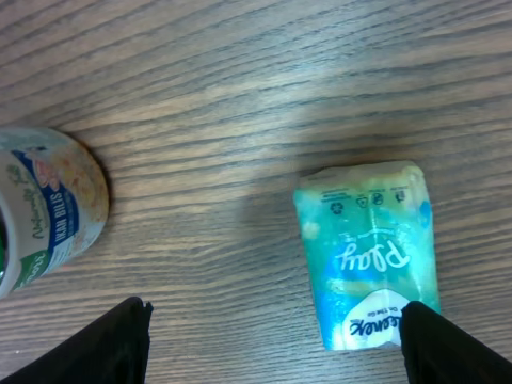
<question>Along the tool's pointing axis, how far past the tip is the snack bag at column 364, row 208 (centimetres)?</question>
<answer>4.4</answer>
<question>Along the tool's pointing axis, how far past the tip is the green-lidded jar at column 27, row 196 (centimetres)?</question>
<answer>3.8</answer>
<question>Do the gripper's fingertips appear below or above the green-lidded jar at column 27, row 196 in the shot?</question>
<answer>below</answer>
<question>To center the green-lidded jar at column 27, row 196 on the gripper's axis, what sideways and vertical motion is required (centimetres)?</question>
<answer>left 9.2, then up 1.8</answer>
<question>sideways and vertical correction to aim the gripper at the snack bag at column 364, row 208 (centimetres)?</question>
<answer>right 3.0, then up 1.1</answer>
